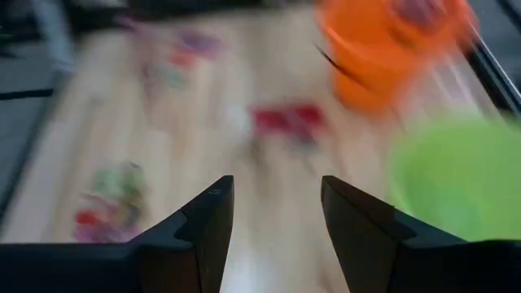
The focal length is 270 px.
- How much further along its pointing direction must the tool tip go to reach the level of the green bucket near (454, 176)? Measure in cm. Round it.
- 18 cm
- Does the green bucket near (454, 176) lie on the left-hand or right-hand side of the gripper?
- Right
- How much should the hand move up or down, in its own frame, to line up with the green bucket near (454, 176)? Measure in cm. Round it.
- 9 cm down
